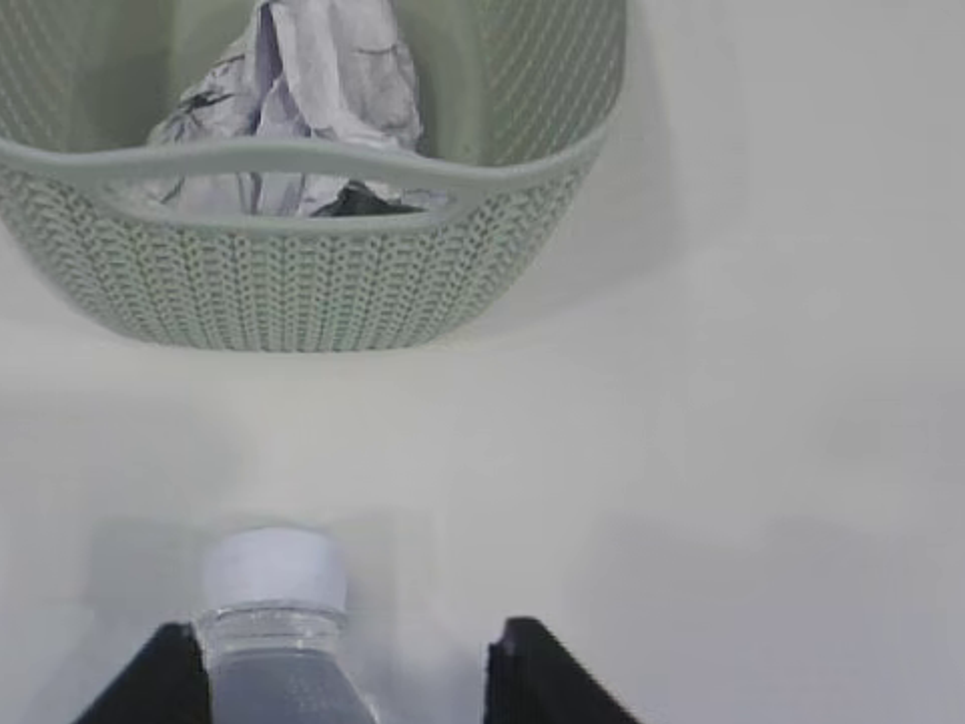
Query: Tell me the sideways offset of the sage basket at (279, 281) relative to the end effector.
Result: left by 1.2 centimeters
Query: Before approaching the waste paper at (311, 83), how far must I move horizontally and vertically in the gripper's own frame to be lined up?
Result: left by 0.5 centimeters / up by 5.3 centimeters
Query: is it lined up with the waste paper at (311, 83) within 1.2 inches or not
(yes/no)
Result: no
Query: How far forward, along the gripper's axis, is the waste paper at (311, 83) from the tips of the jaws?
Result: about 16.5 centimeters
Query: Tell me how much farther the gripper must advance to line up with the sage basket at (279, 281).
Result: about 12.0 centimeters
